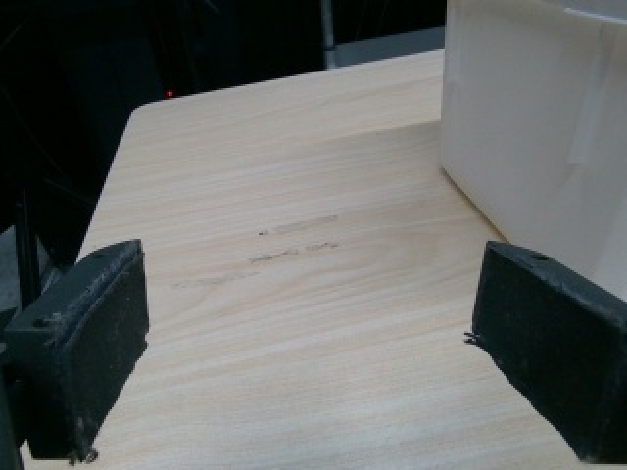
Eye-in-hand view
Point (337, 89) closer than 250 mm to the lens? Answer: no
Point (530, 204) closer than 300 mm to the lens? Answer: yes
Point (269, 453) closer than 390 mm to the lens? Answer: yes
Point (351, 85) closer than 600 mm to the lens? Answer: yes
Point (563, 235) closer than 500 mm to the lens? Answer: yes
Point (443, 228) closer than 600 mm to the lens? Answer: yes
